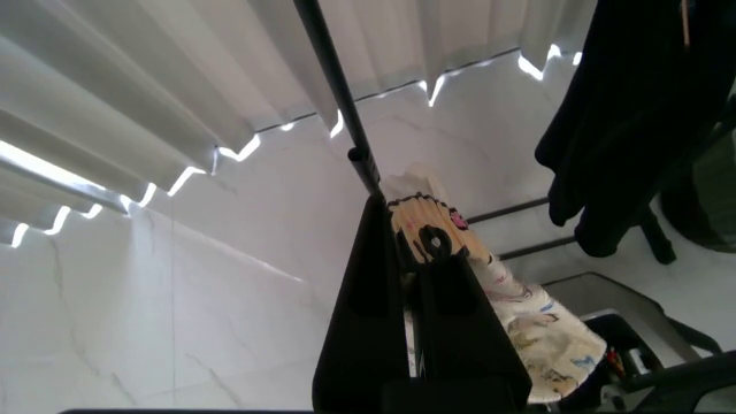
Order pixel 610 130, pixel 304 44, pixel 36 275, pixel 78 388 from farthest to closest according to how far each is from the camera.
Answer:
pixel 36 275 → pixel 78 388 → pixel 304 44 → pixel 610 130

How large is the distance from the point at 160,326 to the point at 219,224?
1.361 ft

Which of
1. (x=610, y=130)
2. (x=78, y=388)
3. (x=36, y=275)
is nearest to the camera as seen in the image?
(x=610, y=130)

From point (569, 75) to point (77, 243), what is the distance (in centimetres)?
204.4

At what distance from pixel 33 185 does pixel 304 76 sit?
1056 mm

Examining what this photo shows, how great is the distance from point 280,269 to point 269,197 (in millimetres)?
289

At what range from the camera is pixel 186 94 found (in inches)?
47.15

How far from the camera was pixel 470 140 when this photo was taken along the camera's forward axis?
134.6 centimetres

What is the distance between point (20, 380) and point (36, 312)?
0.243 metres

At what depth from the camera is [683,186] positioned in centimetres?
102.5

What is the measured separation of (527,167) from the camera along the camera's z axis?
1273 millimetres

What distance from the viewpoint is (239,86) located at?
1.270 meters

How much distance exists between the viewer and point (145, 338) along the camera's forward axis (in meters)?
1.330

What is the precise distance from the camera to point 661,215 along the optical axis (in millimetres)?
1122

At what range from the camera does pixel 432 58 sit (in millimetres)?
1277

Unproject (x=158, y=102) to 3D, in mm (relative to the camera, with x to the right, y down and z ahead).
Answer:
(-671, -345, 1193)

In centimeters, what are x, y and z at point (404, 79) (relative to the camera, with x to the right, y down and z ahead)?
(14.8, -49.7, 142.4)

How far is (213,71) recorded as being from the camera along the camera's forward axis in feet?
3.887

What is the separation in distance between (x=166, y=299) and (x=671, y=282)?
1.651m

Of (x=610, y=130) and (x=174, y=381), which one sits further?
(x=174, y=381)

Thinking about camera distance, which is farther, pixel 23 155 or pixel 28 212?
pixel 28 212

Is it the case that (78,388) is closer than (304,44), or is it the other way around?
(304,44)

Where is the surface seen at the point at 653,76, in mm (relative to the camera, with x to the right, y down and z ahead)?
(366, -169, 467)
